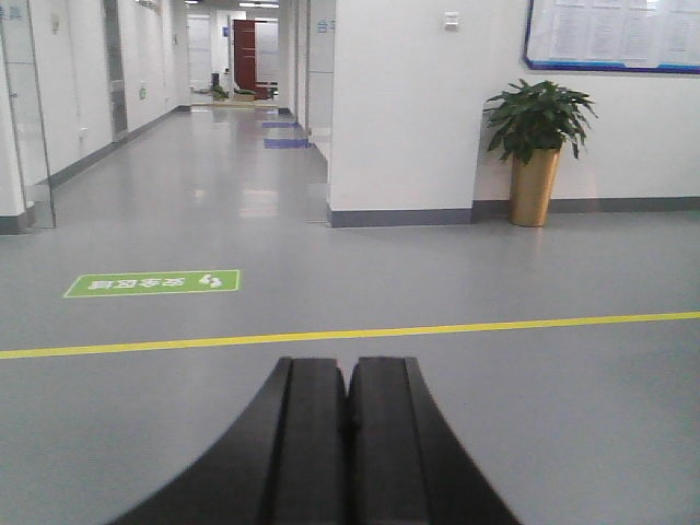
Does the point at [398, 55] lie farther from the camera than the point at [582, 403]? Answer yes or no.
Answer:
yes
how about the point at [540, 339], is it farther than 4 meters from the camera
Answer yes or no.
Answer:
no
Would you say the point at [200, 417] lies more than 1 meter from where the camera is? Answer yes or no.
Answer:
yes
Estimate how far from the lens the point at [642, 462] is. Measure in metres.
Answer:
1.41 meters
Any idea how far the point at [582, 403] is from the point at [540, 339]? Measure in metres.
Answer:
0.39 meters
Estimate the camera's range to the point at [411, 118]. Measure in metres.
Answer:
3.23 meters
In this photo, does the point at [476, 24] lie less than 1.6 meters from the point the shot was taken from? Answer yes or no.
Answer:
no
